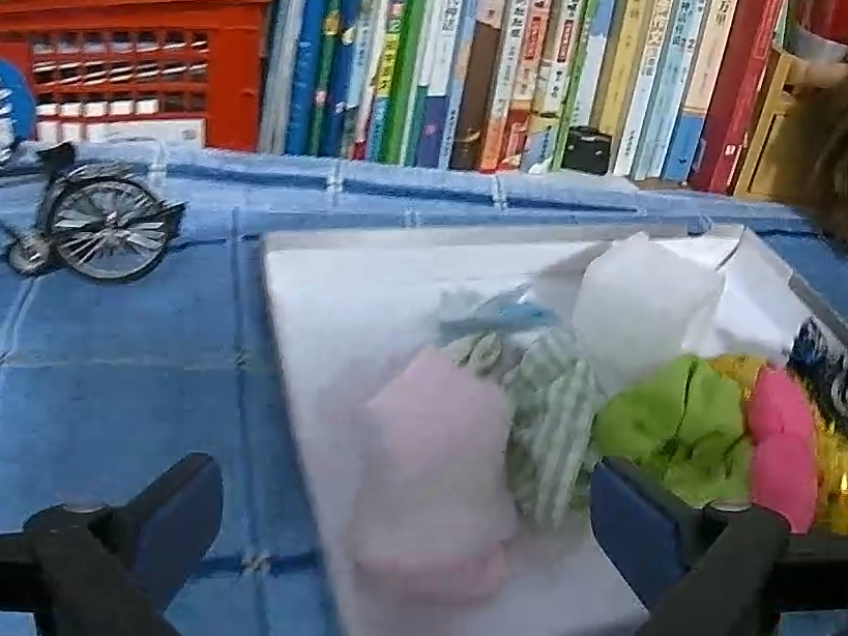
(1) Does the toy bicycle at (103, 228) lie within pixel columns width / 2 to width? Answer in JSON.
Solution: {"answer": "no"}
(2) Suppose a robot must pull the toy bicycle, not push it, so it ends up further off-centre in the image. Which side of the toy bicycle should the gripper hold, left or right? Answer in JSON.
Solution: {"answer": "left"}
